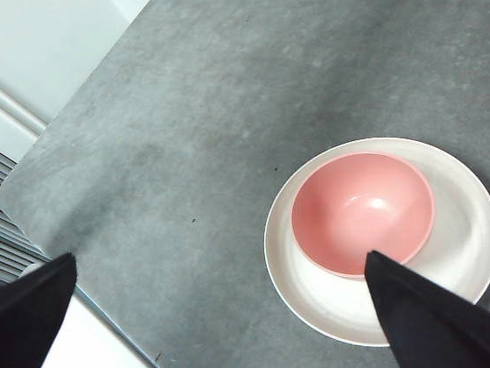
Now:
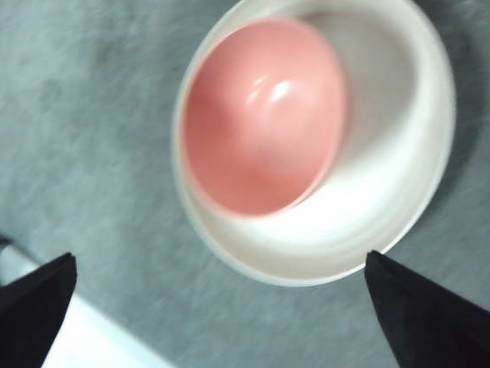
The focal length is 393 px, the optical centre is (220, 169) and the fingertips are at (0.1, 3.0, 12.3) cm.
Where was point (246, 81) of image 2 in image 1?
[346, 191]
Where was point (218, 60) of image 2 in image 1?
[334, 169]
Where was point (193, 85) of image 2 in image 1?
[311, 177]
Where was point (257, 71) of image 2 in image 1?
[357, 187]
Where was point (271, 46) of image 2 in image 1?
[378, 172]
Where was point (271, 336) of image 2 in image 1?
out of view
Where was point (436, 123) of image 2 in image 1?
[485, 256]
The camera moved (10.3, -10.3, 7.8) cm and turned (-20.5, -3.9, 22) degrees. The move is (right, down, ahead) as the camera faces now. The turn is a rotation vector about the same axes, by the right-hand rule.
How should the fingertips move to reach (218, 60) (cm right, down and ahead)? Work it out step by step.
Match in image 1: (334, 169)
Lens distortion: small
Corrected for the turn = (334, 169) rotated by (20.5, 3.9, -22) degrees = (337, -31)
Parallax in x = 337 - 218 = 119 px
Pixels from centre = 337 - 220 = 117 px
Depth = (focal length · move right - pixels from centre · move ahead) / parallax = (393 · 10.3 - 117 · 7.8) / 119 = (4047.9 - 912.6) / 119 = 3135.3 / 119 = 26.3 cm
Right of the camera = (x - centre x) · depth / focal length = (218 - 220) · 26.3 / 393 = -0.1 cm
Down from the camera = (y - centre y) · depth / focal length = (60 - 169) · 26.3 / 393 = -7.3 cm
From the fingertips = (right, down, depth) - fingertips = (-0.1, -7.3, 26.3) - (0.1, 3.0, 12.3) = (-0.2, -10.3, 14.0) cm
Between the fingers? no
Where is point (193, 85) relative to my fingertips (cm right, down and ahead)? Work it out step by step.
Match in image 1: (311, 177)
Lens distortion: small
Corrected for the turn = (311, 177) rotated by (20.5, 3.9, -22) degrees = (315, -11)
Parallax in x = 315 - 193 = 122 px
Pixels from centre = 315 - 220 = 95 px
Depth = (focal length · move right - pixels from centre · move ahead) / parallax = (393 · 10.3 - 95 · 7.8) / 122 = (4047.9 - 741) / 122 = 3306.9 / 122 = 27.1 cm
Right of the camera = (x - centre x) · depth / focal length = (193 - 220) · 27.1 / 393 = -1.9 cm
Down from the camera = (y - centre y) · depth / focal length = (85 - 169) · 27.1 / 393 = -5.8 cm
From the fingertips = (right, down, depth) - fingertips = (-1.9, -5.8, 27.1) - (0.1, 3.0, 12.3) = (-2.0, -8.8, 14.8) cm
Between the fingers? no
